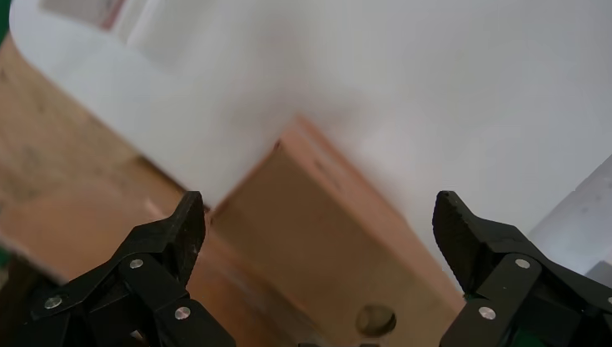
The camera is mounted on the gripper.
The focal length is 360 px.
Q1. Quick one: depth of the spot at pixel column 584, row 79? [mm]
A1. The distance from the camera to the spot at pixel column 584, row 79 is 414 mm.

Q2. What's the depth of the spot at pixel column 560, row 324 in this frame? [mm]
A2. The estimated depth of the spot at pixel column 560, row 324 from the camera is 100 mm.

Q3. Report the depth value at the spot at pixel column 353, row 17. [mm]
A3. The camera depth at the spot at pixel column 353, row 17 is 371 mm.

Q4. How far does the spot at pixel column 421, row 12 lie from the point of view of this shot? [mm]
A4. The spot at pixel column 421, row 12 appears at a camera distance of 377 mm.

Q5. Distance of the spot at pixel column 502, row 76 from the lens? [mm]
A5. Relative to the camera, the spot at pixel column 502, row 76 sits at a depth of 404 mm.

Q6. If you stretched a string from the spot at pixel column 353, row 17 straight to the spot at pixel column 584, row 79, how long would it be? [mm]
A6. The spot at pixel column 584, row 79 lies at a distance from the spot at pixel column 353, row 17 of about 269 mm.

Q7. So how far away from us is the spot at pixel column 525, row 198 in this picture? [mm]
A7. From the lens, the spot at pixel column 525, row 198 is about 453 mm away.

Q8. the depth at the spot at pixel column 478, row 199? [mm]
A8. The distance between the lens and the spot at pixel column 478, row 199 is 446 mm.

